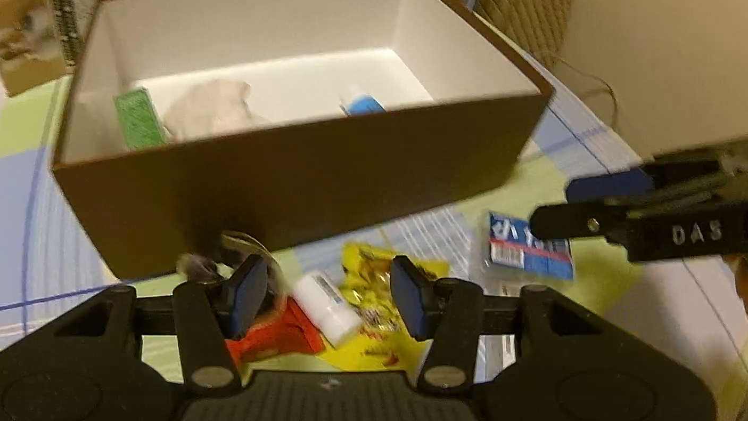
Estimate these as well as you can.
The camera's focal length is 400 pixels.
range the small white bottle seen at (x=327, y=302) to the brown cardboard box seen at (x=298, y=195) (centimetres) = 7
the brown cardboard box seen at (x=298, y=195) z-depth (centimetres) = 25
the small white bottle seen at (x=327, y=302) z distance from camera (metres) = 0.24
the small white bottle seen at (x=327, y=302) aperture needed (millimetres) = 25
